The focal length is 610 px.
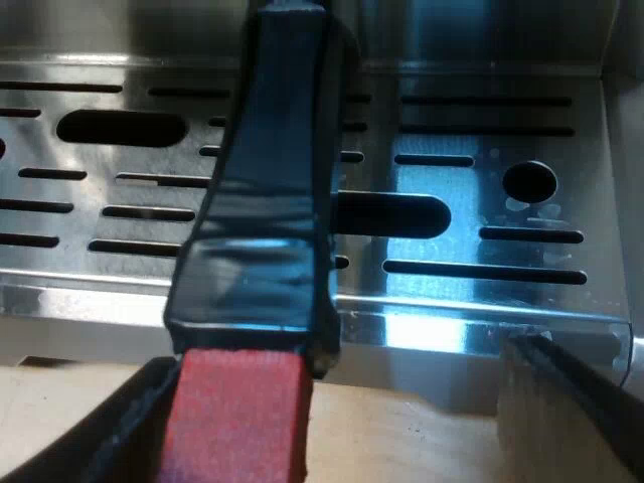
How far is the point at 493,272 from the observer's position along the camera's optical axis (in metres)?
0.210

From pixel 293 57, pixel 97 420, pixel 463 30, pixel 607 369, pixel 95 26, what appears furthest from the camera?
pixel 95 26

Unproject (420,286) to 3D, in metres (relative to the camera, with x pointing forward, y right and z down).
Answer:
(0.209, 0.030, 0.012)

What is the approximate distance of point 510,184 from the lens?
23.1cm

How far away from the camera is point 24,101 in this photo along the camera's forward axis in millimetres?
272

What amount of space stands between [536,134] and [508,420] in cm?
15.6

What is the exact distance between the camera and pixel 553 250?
0.692 ft

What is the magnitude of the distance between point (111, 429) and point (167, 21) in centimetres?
21.5

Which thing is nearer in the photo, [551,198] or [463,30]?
[551,198]

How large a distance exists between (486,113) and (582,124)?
0.036 metres

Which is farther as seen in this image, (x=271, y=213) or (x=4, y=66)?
(x=4, y=66)

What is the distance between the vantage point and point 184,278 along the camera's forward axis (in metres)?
0.103

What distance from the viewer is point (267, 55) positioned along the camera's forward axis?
0.126m

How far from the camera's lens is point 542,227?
0.709ft

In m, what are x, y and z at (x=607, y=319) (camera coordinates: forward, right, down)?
(0.196, 0.088, 0.021)

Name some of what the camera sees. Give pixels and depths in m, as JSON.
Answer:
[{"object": "espresso machine", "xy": [454, 40], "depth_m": 0.252}]

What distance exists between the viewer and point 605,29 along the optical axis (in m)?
0.238

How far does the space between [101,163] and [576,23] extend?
0.638 feet
